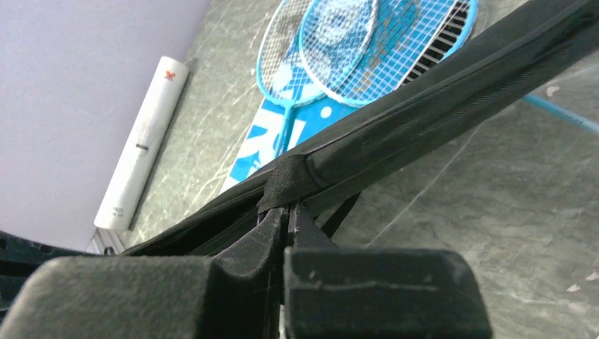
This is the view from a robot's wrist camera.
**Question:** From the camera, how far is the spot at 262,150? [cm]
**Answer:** ~44.0 centimetres

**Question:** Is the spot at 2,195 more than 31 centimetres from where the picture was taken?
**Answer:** yes

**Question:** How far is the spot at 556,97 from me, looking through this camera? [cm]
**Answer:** ~25.3 centimetres

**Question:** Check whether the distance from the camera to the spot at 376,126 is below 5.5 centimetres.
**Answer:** no

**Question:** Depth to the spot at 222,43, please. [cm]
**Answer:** ~66.6 centimetres

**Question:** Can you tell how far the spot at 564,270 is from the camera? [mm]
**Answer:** ~218 millimetres

